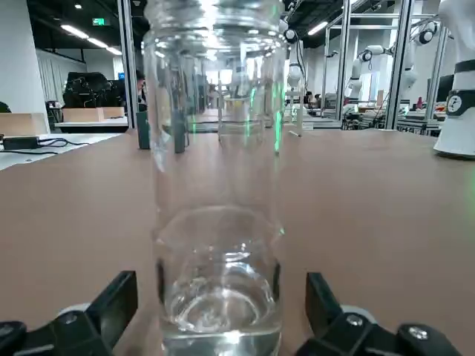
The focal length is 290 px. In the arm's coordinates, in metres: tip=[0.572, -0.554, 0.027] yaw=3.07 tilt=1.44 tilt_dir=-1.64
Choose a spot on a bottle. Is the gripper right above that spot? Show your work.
Bottle: pixel (220, 50)
Spot straight below the gripper: (225, 327)
Error right in the image ≈ 0.004 m
Error up in the image ≈ -0.029 m, ignoring height (the point only appears above the landing spot because of the viewpoint)
Image right, in the arm's axes = (cos(yaw), sin(yaw)) = (cos(3.07), sin(3.07)) = (-0.997, 0.072)
Image up, in the arm's axes = (-sin(yaw), cos(yaw)) = (-0.072, -0.997)
Move = error right × image right + error up × image up = 0.004 × (-0.997, 0.072) + (-0.029) × (-0.072, -0.997) = (-0.002, 0.029) m
Target = tip + move = (0.572, -0.554) + (-0.002, 0.029) = (0.570, -0.525) m
Length of the move = √((-0.002)² + 0.029²) = 0.029 m
Lined up (within 0.02 m)? 0.029 ≥ 0.02, so no
